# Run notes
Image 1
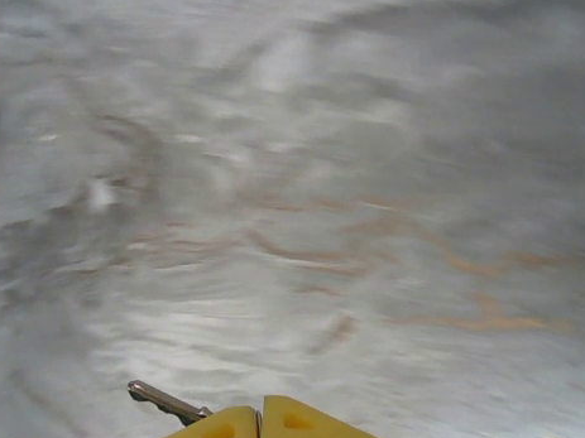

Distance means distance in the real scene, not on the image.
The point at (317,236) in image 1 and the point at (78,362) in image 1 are 207 mm apart.
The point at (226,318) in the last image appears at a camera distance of 198 mm.
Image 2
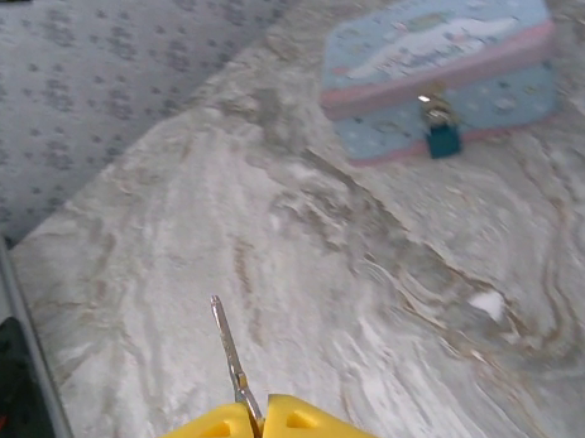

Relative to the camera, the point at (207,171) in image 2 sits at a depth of 556 mm.
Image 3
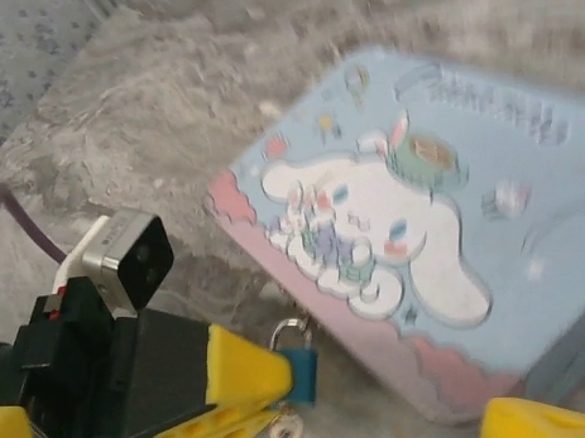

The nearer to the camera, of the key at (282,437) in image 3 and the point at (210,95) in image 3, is the key at (282,437) in image 3.
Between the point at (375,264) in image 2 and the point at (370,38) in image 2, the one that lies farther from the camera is the point at (370,38) in image 2.
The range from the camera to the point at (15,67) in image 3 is 698 mm.
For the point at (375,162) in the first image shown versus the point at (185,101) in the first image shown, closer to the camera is the point at (375,162) in the first image shown.
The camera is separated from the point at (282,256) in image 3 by 208 mm.
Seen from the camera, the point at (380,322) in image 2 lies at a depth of 347 mm.
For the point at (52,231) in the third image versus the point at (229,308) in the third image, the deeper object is the point at (52,231) in the third image.
